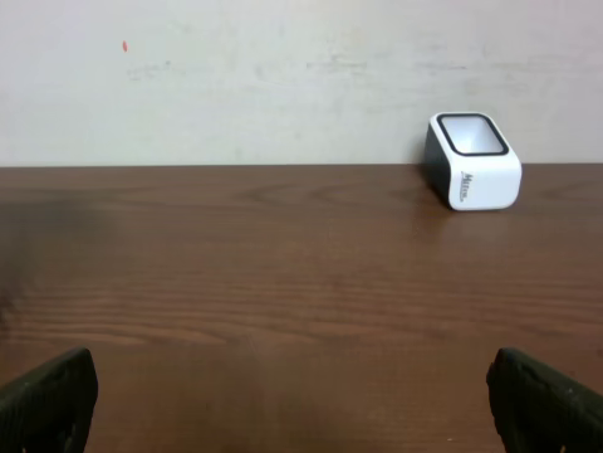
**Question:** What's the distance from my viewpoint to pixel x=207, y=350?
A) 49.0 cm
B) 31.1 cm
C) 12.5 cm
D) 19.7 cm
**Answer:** B

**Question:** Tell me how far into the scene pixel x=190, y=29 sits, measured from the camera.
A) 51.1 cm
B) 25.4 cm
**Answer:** A

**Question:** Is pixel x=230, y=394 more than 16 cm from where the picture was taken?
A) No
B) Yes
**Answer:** B

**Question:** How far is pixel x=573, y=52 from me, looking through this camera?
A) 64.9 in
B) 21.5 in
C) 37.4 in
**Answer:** B

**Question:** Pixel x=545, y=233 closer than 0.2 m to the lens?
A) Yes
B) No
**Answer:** B

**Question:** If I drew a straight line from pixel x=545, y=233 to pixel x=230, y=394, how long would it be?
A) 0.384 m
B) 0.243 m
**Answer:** A

